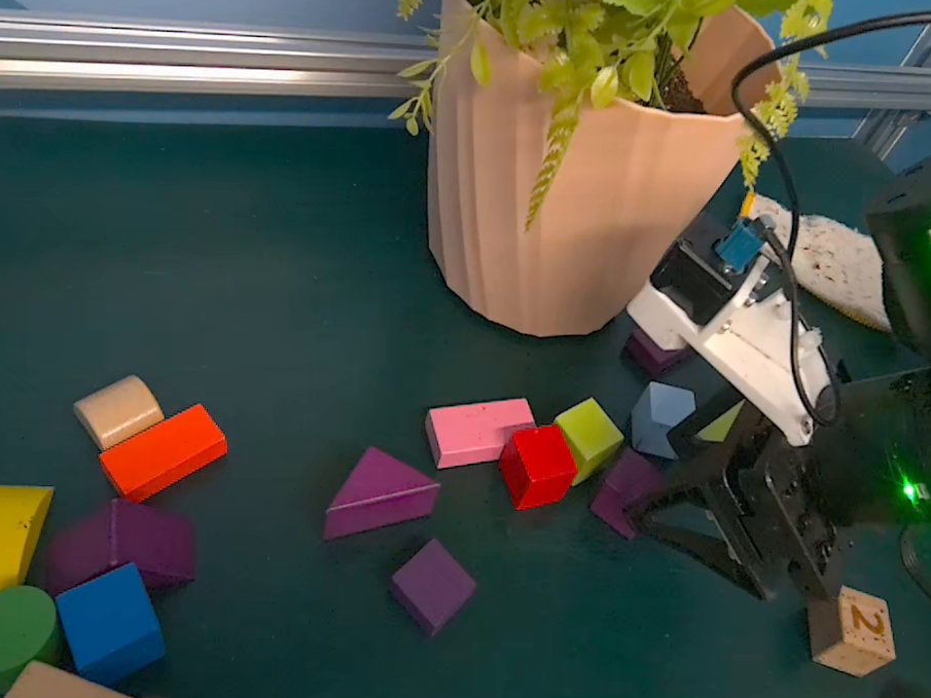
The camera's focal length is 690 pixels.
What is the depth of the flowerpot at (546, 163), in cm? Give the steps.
Actual size ≈ 16.4 cm
Edges: (430, 152), (721, 181)
Size in pixels = √((721 - 430)² + (181 - 152)²) = 292 px
Distance = focal length · actual size / size in pixels = 690 · 16.4 / 292 = 38.8 cm
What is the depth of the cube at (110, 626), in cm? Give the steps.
Actual size ≈ 3.6 cm
Edges: (93, 580), (128, 673)
Size in pixels = √((128 - 93)² + (673 - 580)²) = 99 px
Distance = focal length · actual size / size in pixels = 690 · 3.6 / 99 = 25.1 cm
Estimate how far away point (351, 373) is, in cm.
39.7
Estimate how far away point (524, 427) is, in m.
0.390
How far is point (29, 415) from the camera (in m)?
0.332
